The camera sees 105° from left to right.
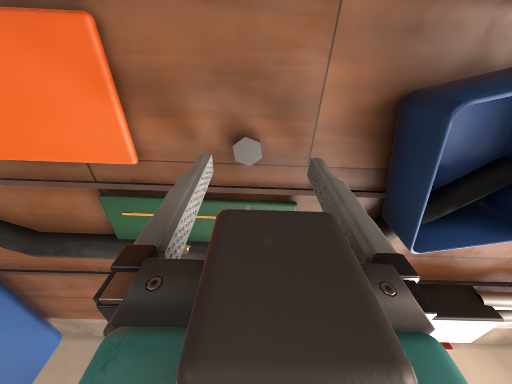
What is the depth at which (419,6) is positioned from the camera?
0.123 metres

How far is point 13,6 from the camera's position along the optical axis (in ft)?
0.404

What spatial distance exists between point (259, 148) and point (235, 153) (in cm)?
2.0

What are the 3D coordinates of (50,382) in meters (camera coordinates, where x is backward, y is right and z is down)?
(-1.856, -1.931, 1.790)

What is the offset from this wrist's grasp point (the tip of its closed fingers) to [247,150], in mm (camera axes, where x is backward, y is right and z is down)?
(5, -11, -11)

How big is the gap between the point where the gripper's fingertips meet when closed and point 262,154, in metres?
0.015

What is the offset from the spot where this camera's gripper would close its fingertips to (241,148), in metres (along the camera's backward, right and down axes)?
(0.006, -0.016, -0.013)

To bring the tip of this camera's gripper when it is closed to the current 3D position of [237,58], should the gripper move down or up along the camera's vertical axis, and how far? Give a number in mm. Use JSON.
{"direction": "up", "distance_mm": 70}

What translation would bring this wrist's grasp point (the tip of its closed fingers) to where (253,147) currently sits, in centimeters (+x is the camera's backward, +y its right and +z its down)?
(0.6, -0.6, -1.3)

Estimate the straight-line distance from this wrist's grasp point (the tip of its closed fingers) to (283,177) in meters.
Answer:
0.033

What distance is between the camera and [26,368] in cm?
31.0

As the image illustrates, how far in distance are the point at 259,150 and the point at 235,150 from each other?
0.020 meters

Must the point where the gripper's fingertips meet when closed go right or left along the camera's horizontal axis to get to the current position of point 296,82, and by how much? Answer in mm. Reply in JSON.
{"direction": "right", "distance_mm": 26}

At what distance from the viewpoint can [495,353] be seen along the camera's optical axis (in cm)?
218.2

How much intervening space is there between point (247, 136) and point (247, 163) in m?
0.023

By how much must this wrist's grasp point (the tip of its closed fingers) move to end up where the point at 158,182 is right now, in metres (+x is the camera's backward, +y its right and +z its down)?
(-0.027, -0.100, 0.013)

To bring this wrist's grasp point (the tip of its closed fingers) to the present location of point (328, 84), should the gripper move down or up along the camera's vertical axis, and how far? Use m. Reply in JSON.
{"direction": "up", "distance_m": 0.057}

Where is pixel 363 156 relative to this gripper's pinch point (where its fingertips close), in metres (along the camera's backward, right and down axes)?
(-0.011, 0.093, -0.009)

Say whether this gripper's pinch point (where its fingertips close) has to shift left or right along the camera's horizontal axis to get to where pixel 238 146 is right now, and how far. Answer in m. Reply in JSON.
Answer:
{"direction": "left", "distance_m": 0.018}

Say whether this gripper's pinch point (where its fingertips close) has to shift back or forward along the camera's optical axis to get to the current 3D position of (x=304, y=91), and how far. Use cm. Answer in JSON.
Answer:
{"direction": "back", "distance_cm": 1.8}
